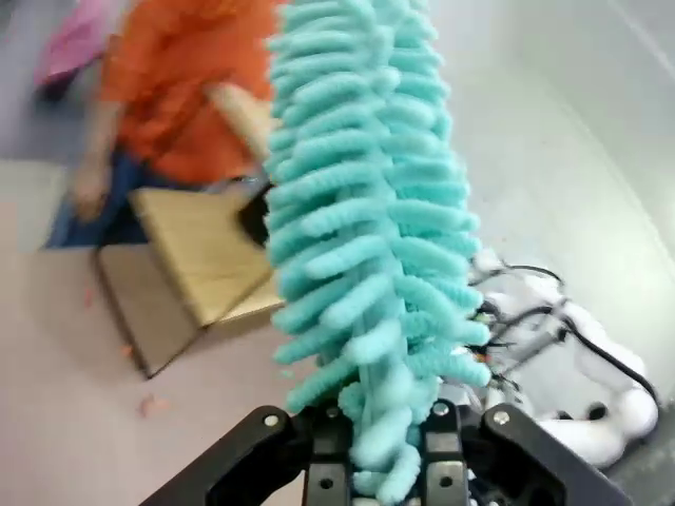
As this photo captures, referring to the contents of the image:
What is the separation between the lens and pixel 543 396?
132.96 inches

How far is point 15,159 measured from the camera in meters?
1.30

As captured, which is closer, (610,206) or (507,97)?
(610,206)

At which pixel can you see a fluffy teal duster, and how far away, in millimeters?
(369, 232), 110 millimeters

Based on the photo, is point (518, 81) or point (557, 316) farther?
point (518, 81)

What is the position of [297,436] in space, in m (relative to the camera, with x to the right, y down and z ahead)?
(-0.012, 0.054, 0.106)

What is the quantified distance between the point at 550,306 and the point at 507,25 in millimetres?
2892

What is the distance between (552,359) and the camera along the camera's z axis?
10.843 ft

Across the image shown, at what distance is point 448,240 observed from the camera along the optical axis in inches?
4.61

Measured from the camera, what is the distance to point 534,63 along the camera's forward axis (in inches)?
113.07

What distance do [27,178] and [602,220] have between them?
4175mm

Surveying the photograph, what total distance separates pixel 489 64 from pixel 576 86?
858 mm

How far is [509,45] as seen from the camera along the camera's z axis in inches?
114.34

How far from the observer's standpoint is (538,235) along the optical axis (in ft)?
10.54

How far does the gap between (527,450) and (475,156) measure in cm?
367.0

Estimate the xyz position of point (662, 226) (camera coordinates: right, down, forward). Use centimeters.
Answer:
(293.0, -29.3, 253.4)

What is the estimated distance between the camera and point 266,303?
50.3 cm
